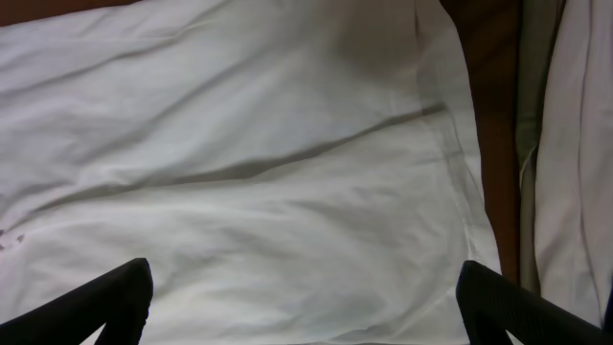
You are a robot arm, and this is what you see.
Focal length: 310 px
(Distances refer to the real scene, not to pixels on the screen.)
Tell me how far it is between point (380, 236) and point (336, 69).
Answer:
12.3 cm
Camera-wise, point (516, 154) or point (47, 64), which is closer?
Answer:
point (516, 154)
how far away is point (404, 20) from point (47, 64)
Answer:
28.8 cm
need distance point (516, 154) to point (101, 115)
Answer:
31.4 cm
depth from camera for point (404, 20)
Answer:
21.0 cm
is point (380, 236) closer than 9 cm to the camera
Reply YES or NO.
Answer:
NO
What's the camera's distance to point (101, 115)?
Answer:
25.3 cm
